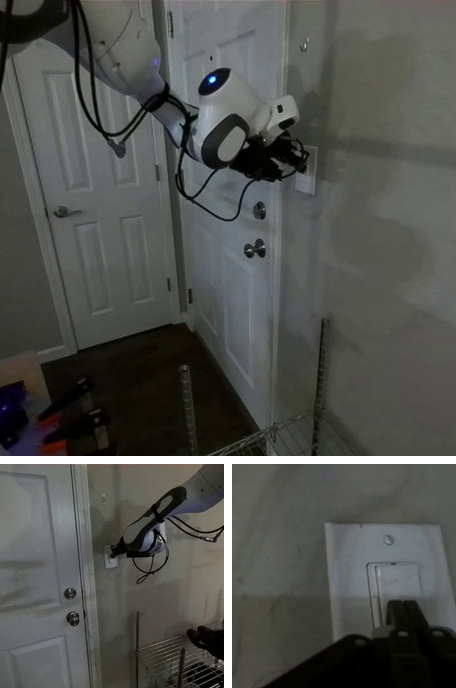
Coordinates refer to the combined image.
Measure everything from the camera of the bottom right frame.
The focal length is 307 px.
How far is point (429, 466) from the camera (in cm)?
22.2
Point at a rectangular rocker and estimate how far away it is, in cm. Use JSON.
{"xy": [400, 579], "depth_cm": 19.0}
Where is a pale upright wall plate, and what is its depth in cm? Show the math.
Position in the image: (349, 569)
Edges: (328, 582), (449, 577)
Size in pixels = √((449 - 328)² + (582 - 577)²) = 121 px
Real size ≈ 7.9 cm
Depth = focal length × real size / size in pixels = 307 × 7.9 / 121 = 20.0 cm
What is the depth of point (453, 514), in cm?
21.4
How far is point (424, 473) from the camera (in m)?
0.219
